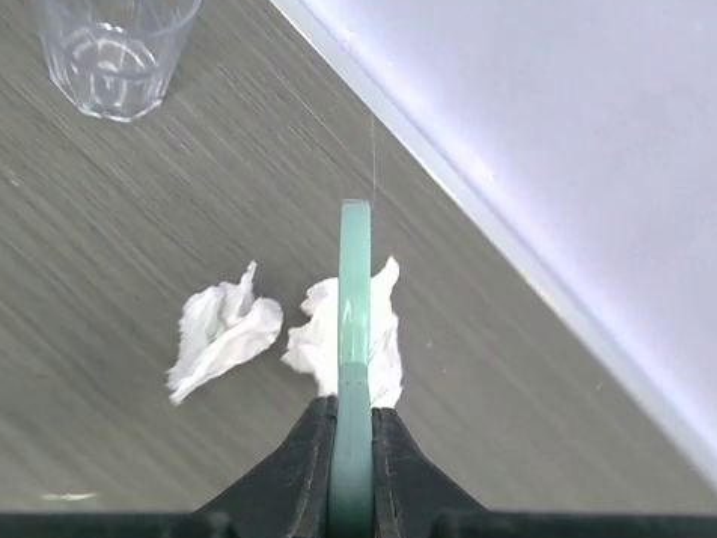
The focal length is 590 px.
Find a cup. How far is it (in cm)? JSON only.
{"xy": [112, 35], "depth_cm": 29.3}
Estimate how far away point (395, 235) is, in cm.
42.5
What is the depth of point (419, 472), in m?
0.096
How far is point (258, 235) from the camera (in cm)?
38.0
